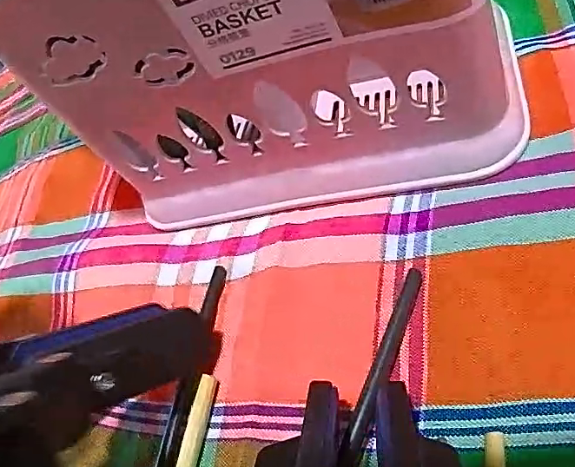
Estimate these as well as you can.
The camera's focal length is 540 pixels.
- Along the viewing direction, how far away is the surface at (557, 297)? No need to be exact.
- 117 millimeters
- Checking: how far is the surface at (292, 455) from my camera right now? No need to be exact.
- 93 millimeters
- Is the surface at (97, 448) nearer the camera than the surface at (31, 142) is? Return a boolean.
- true
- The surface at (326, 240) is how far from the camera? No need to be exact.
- 161 millimeters
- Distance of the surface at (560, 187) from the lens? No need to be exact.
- 134 millimeters
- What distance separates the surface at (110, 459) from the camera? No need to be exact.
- 152 millimeters
